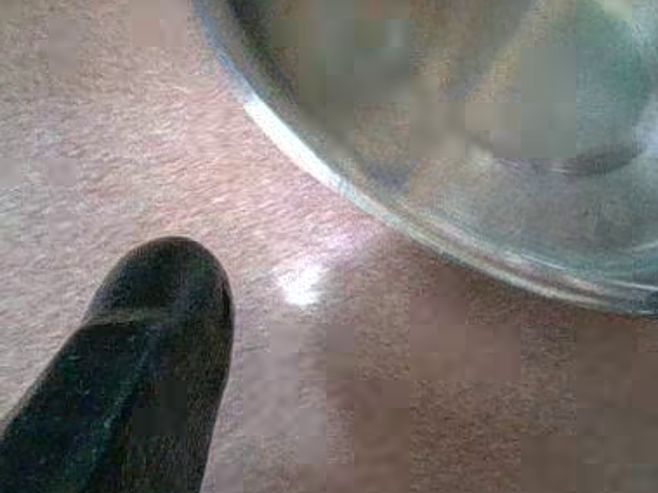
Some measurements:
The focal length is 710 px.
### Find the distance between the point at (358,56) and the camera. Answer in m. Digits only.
0.155

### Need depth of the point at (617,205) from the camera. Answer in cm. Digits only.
14.6

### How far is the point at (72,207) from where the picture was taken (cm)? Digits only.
13.8

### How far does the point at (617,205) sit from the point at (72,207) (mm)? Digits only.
110

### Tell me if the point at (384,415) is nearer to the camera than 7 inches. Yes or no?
Yes.

